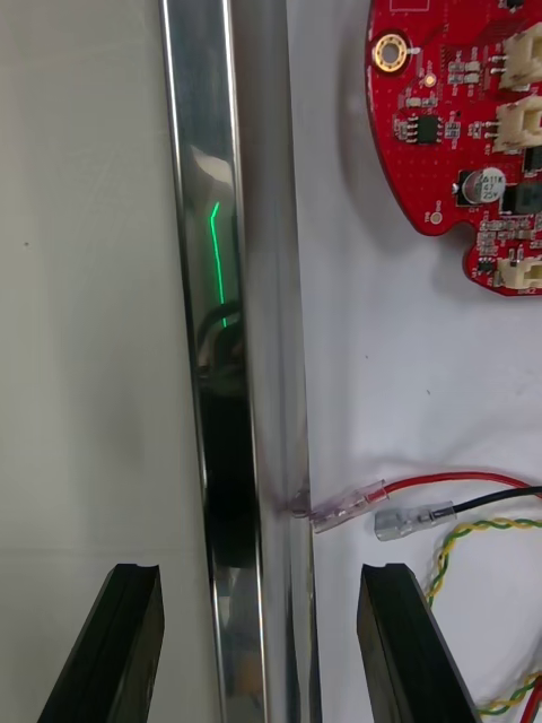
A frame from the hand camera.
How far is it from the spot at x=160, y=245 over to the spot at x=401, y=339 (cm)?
approximately 6.2 cm
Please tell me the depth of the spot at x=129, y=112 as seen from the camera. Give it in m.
approximately 0.099 m
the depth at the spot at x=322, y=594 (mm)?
approximately 131 mm
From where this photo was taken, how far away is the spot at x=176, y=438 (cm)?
approximately 12.2 cm
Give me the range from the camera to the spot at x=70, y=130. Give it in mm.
approximately 101 mm
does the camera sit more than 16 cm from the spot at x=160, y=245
nope
